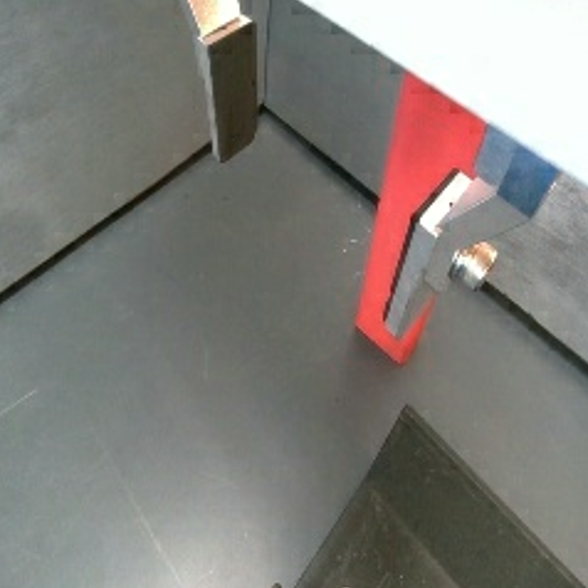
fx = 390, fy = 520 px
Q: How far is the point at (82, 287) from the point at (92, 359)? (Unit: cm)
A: 5.2 centimeters
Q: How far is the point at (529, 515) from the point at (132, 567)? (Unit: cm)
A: 22.3 centimeters
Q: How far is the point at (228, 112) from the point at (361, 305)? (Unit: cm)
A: 15.5 centimeters
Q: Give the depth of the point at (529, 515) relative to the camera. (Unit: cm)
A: 22.3 centimeters
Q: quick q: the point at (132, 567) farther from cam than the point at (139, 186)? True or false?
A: False
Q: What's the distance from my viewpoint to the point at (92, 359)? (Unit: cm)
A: 26.1 centimeters
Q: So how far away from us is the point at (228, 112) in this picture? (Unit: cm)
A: 13.8 centimeters
